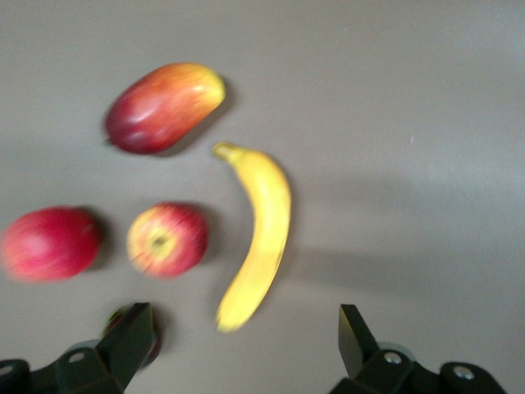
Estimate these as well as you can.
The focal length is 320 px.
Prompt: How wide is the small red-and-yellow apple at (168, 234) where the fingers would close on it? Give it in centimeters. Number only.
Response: 7.2

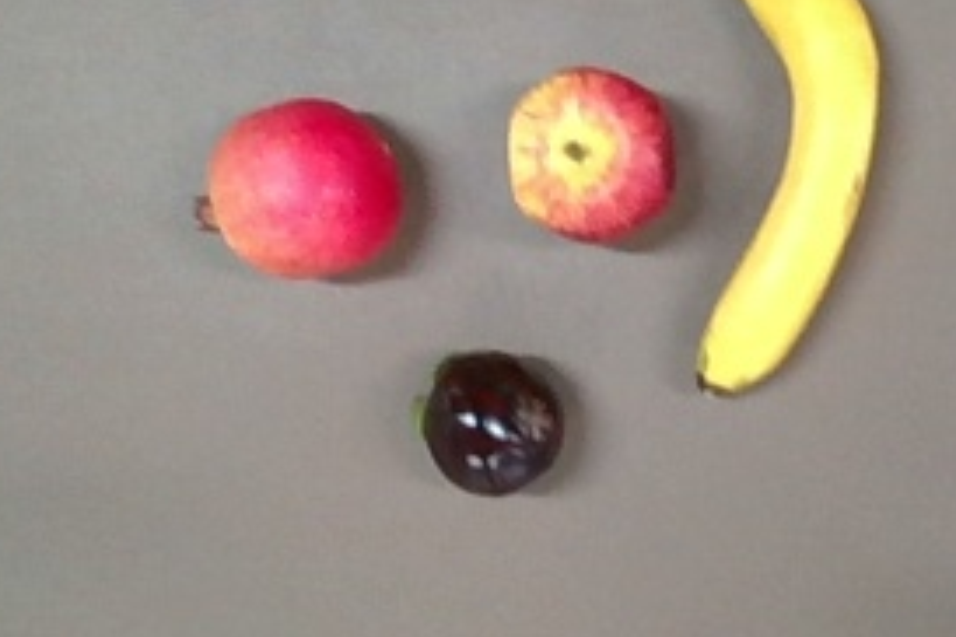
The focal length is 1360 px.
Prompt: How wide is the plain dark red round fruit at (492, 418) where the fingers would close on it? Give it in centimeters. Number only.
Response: 5.8

